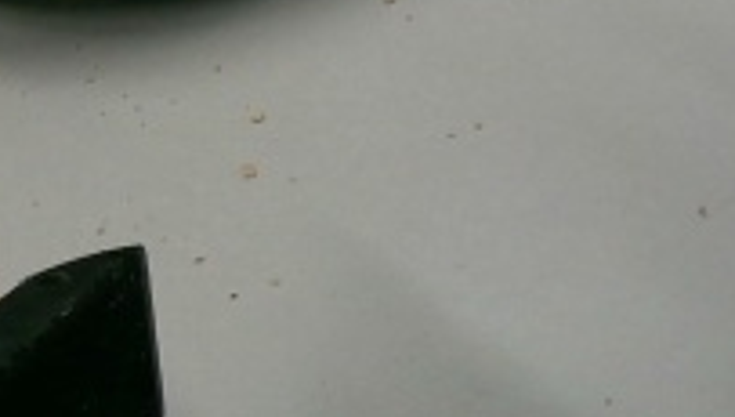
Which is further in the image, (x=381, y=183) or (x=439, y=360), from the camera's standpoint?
(x=381, y=183)

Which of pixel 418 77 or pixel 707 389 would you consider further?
pixel 418 77

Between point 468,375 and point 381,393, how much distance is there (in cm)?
1.4

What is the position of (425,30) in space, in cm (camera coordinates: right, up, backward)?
(1.3, 3.7, -16.4)

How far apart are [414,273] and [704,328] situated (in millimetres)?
48

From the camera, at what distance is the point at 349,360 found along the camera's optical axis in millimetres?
127

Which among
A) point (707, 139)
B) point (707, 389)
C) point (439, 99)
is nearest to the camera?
point (707, 389)

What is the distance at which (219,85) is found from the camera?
169 millimetres

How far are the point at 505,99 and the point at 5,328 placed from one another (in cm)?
10.0

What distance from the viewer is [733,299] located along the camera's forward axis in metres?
0.116

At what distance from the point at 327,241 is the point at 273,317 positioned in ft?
0.054

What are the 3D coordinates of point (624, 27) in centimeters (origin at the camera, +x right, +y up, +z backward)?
(5.2, 3.6, -15.2)

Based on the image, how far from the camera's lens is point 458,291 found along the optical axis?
129 millimetres

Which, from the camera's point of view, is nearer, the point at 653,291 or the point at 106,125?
the point at 653,291

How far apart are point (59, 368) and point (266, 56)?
10.7cm

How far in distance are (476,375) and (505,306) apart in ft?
0.041

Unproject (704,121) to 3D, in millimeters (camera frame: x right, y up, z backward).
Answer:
(61, 16, -135)

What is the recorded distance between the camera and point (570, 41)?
153 mm

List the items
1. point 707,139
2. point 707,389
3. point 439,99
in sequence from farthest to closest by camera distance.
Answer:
1. point 439,99
2. point 707,139
3. point 707,389

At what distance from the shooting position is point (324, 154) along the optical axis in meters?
0.152

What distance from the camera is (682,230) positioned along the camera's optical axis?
12.5 cm

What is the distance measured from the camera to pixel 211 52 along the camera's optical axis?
0.175 m

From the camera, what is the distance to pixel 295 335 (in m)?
0.132
